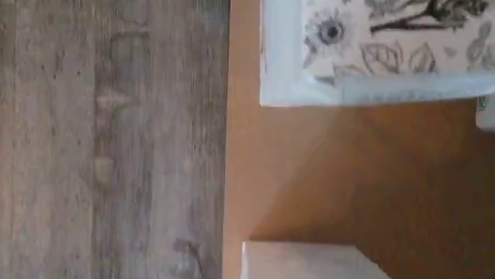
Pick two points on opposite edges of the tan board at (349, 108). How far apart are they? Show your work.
Actual size: about 14.3 cm
Opposite edges: (228, 108), (473, 108)
Apparent size = 473 - 228 = 245 px
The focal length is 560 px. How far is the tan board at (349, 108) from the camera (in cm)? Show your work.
Distance from the camera = focal length * actual size / apparent size = 560 * 14.3 / 245 = 32.7 cm
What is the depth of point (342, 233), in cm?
32.9
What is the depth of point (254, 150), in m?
0.330
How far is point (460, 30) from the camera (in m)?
0.144
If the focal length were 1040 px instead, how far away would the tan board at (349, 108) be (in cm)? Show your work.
Distance from the camera = focal length * actual size / apparent size = 1040 * 14.3 / 245 = 60.7 cm
